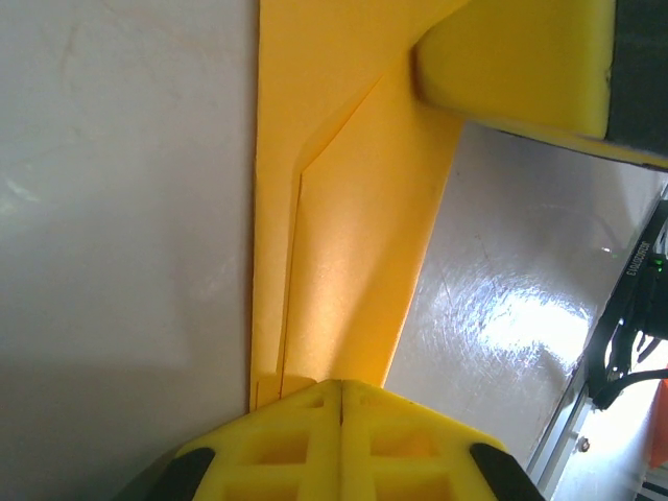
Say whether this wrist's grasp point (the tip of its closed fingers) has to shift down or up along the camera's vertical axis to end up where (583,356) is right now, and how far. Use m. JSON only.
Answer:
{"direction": "down", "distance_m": 0.032}

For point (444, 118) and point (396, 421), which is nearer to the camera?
point (396, 421)

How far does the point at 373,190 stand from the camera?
0.291ft

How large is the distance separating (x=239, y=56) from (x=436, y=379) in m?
0.106

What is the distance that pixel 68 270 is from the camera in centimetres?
5.3

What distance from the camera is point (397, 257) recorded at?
0.100 m

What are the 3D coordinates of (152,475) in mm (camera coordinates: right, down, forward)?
(-30, 37, 66)

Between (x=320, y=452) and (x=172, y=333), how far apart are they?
0.097 ft

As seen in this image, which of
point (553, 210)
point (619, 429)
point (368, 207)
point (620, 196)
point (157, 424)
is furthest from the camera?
point (619, 429)

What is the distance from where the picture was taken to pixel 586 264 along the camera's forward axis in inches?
8.89

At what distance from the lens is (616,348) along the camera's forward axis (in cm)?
28.2

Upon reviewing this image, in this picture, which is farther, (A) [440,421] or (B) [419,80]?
(B) [419,80]

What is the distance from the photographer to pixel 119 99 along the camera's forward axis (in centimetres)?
5.4

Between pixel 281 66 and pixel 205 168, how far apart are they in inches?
0.86

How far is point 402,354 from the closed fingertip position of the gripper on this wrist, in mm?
25

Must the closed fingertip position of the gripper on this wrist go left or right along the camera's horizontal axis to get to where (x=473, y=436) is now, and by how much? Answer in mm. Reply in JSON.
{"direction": "right", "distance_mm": 21}

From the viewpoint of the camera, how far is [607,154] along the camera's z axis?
9.1cm

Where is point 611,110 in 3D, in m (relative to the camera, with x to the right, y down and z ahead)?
(0.048, -0.024, 0.071)

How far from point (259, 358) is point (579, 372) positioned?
0.253m

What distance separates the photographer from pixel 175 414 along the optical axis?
67 millimetres

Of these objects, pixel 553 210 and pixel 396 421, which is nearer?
pixel 396 421

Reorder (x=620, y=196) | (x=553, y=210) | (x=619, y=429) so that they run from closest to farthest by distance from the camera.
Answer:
(x=553, y=210)
(x=620, y=196)
(x=619, y=429)

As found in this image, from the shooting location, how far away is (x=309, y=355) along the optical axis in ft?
0.279

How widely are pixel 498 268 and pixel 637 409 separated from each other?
454mm

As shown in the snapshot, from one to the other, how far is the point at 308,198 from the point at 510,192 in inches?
3.65

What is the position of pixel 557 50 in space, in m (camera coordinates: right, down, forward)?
(0.039, -0.035, 0.071)

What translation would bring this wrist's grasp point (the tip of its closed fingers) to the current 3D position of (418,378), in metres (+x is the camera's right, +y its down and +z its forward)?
(0.023, 0.002, 0.026)
